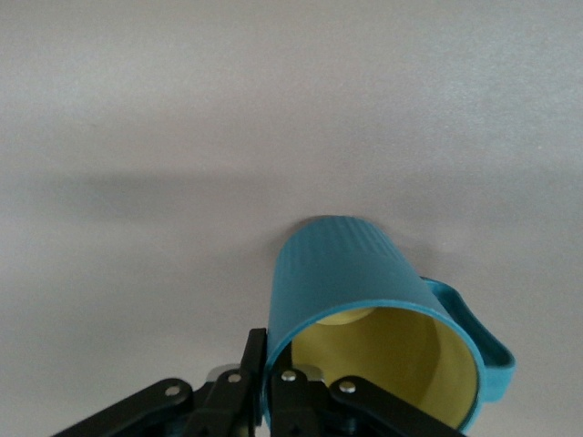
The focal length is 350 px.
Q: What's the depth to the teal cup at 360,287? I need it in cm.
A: 12.3
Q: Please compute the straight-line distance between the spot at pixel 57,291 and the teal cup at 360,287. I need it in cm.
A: 23.1
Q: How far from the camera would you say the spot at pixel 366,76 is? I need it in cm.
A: 19.7
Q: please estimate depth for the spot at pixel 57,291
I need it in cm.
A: 24.9
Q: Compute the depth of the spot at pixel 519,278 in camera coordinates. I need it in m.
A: 0.208
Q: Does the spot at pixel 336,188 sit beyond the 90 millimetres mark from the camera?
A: Yes
